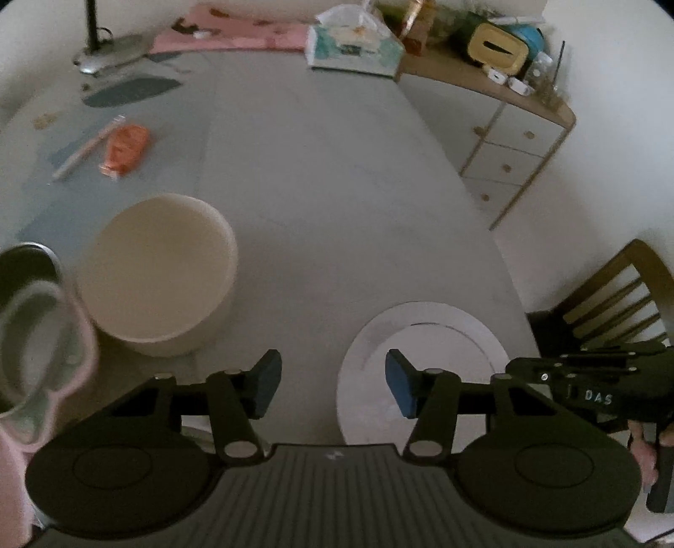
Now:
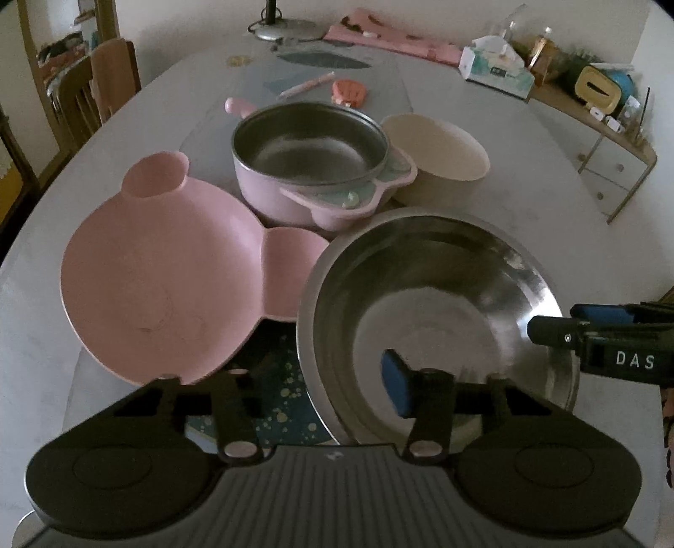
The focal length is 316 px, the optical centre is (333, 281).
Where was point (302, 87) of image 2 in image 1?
[80, 155]
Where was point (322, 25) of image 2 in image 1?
[149, 36]
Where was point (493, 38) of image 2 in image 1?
[343, 9]
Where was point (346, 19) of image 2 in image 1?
[180, 21]
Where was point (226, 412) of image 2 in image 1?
on the gripper
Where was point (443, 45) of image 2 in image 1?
[294, 26]
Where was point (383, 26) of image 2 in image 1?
[228, 17]
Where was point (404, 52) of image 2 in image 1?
[238, 48]
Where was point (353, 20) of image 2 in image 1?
[188, 20]
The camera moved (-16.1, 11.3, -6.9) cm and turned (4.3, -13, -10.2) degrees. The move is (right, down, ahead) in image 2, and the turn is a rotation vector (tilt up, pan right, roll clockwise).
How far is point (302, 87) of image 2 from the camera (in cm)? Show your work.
Same point in image 1: (80, 155)
Lens distortion: too large to triangulate
Estimated depth ≈ 40.4 cm
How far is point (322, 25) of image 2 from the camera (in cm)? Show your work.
Same point in image 1: (149, 36)
Lens distortion: too large to triangulate
Estimated depth ≈ 62.1 cm
